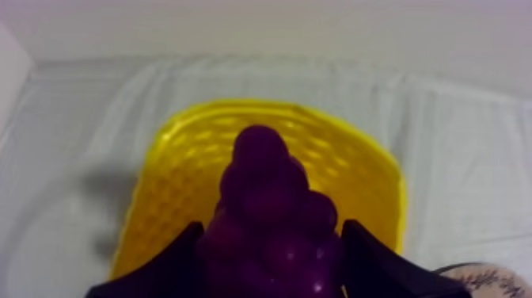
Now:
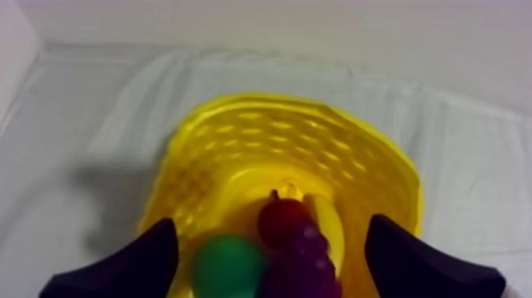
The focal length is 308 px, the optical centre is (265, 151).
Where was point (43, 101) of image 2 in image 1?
[37, 119]
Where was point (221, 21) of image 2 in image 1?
[199, 29]
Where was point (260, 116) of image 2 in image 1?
[235, 120]
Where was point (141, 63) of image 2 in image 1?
[127, 75]
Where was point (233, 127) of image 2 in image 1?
[211, 133]
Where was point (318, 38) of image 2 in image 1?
[296, 37]
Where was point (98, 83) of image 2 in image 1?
[87, 98]
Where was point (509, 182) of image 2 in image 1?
[505, 168]
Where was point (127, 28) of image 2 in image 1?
[110, 42]
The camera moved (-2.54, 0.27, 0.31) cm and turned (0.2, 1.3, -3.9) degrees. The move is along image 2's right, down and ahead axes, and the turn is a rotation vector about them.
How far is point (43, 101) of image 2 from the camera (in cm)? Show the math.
Same point in image 1: (37, 119)
Lens distortion: too large to triangulate
Depth by eye ~ 36.6 cm
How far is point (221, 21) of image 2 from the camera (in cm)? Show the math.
Same point in image 1: (199, 29)
Lens distortion: too large to triangulate
Depth by eye ~ 35.1 cm
